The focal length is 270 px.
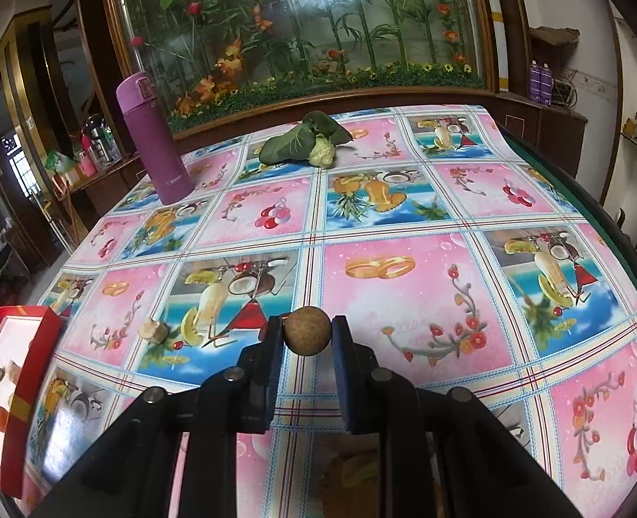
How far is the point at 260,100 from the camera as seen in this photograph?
1.096 m

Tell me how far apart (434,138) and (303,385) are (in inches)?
16.15

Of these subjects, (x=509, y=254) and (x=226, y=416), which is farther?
(x=509, y=254)

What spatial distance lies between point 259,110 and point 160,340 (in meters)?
1.167

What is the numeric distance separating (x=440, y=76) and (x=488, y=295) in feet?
4.117

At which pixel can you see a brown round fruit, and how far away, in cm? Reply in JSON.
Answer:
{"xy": [307, 331], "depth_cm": 11.4}

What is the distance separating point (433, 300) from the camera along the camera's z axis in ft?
0.562

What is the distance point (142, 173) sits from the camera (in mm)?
1209

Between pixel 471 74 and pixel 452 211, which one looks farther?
pixel 471 74

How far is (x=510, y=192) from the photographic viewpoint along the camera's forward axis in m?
0.251

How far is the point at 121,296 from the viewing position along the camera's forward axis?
0.767 feet

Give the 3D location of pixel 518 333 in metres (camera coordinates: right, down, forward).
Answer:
(0.134, 0.049, 0.136)

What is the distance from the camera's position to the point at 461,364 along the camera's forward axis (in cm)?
13.4

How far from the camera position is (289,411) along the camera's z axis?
0.133m

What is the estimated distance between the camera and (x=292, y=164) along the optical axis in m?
0.397

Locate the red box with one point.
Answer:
(31, 354)

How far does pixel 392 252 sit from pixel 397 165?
0.178 metres

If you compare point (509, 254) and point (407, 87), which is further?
point (407, 87)

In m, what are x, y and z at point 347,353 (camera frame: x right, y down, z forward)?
(0.011, 0.034, 0.093)
